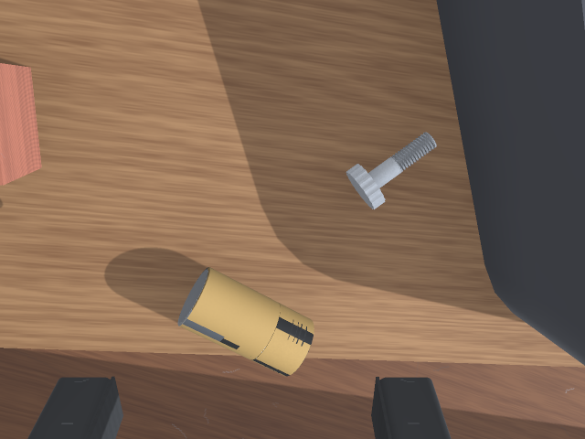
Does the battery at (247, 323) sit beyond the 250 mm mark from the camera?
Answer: No.
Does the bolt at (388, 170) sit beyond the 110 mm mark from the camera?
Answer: Yes.
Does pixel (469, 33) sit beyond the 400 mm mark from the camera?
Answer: No.
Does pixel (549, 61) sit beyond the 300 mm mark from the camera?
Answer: No.
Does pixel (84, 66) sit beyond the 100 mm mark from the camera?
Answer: Yes.
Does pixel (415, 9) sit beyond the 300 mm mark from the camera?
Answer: No.
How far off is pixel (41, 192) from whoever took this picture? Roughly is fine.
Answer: 194 mm.
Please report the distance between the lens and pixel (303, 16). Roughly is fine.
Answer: 194 mm.
